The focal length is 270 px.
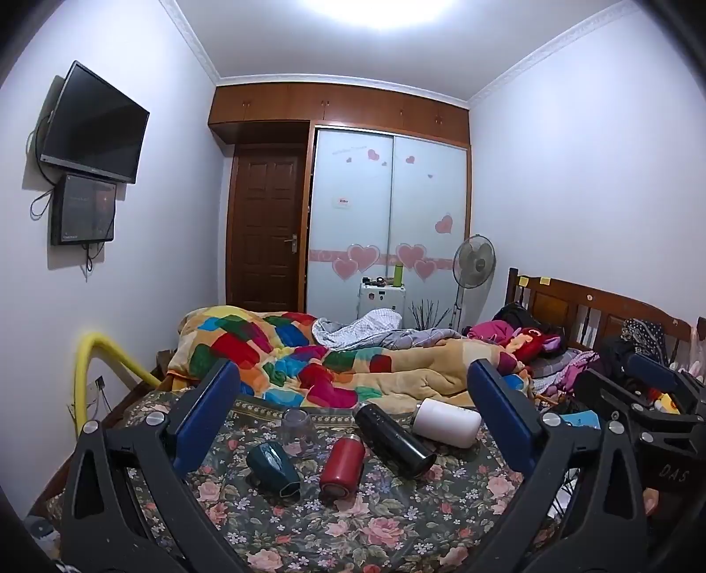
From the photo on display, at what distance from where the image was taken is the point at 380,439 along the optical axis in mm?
453

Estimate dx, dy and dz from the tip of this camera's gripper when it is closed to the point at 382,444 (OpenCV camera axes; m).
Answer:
(0.054, 0.266, 0.313)

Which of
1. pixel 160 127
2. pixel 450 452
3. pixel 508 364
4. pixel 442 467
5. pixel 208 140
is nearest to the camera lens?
pixel 442 467

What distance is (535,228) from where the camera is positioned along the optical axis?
4.906ft

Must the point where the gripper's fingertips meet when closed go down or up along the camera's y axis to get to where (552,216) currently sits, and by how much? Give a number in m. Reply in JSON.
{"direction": "up", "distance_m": 0.456}

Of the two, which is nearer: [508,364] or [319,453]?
[319,453]

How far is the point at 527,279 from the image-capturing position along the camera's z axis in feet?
4.96

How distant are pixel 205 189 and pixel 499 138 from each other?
8.891ft

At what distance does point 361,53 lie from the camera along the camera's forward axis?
158.4 cm

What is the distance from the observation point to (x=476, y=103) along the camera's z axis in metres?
2.04

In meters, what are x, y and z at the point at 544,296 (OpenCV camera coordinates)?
(1.156, 0.073, 1.357)

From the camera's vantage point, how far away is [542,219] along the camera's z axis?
141.2 cm

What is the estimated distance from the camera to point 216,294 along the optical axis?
9.111 feet

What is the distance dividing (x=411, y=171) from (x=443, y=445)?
2.29 m

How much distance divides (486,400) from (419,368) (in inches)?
34.76

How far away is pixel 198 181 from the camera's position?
2.04 metres

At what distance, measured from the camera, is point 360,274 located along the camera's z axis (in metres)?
2.38

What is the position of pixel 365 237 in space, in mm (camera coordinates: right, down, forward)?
(97, -409, 2341)

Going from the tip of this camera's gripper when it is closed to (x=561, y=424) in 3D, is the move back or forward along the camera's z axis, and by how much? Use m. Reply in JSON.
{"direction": "back", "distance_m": 0.071}

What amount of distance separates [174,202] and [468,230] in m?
2.59

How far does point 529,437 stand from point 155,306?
6.640ft

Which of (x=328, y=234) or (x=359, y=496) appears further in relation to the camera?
(x=328, y=234)

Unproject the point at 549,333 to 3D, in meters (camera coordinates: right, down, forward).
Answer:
(1.035, 0.258, 1.154)

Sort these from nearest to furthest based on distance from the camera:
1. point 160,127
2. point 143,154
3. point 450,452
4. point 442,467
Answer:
point 442,467, point 450,452, point 143,154, point 160,127

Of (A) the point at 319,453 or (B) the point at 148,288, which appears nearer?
(A) the point at 319,453

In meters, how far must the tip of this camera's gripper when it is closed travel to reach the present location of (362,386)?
0.79

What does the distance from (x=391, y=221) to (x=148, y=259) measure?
6.416 feet
